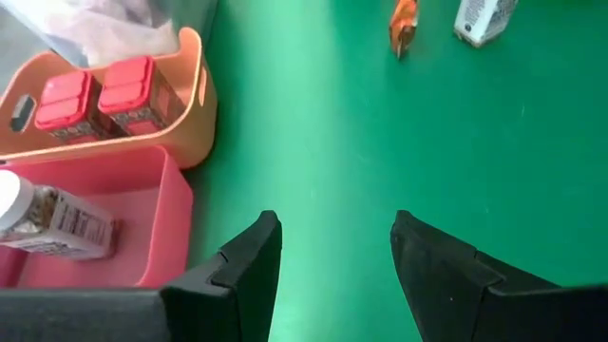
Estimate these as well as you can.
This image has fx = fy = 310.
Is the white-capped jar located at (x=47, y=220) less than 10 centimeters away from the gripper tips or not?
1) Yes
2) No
2)
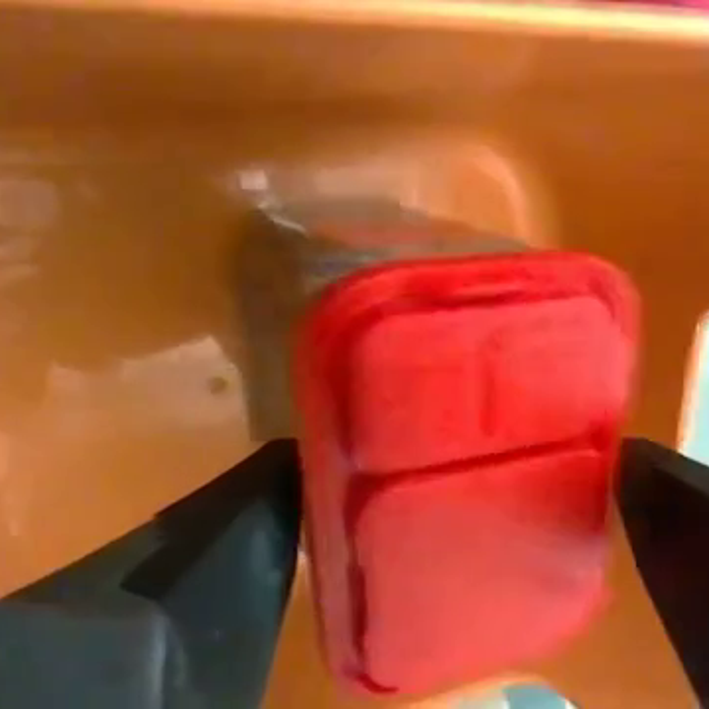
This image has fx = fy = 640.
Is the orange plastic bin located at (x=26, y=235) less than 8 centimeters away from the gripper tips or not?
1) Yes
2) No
2)
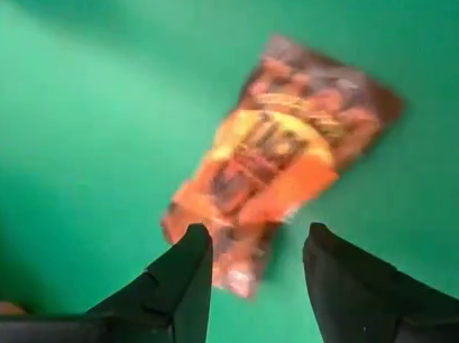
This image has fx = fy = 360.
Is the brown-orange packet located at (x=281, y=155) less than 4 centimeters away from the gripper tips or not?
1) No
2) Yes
1)
